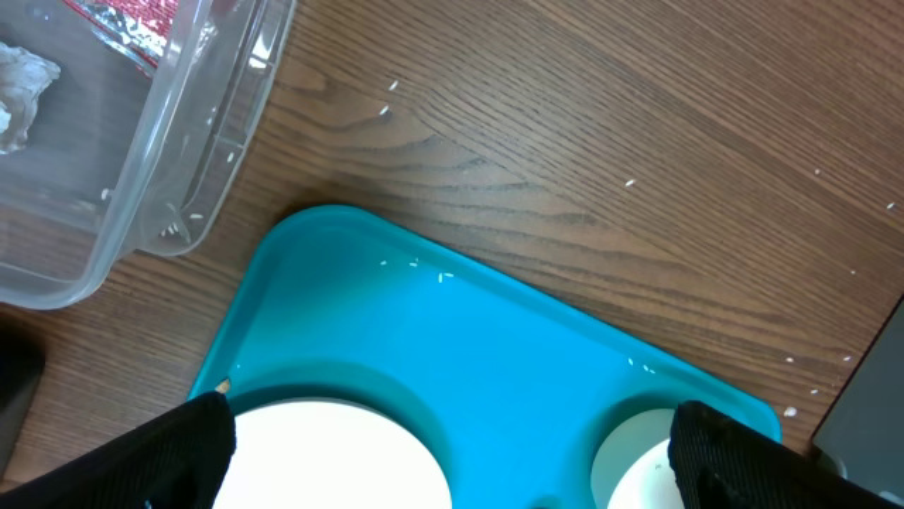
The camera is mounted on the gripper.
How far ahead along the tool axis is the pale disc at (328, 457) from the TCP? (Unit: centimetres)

13.5

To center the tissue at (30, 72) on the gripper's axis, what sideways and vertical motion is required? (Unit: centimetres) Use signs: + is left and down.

+20.4, -5.5

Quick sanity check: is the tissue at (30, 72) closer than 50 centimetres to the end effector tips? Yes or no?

yes

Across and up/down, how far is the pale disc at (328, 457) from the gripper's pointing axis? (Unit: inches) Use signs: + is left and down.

+3.1, +6.8

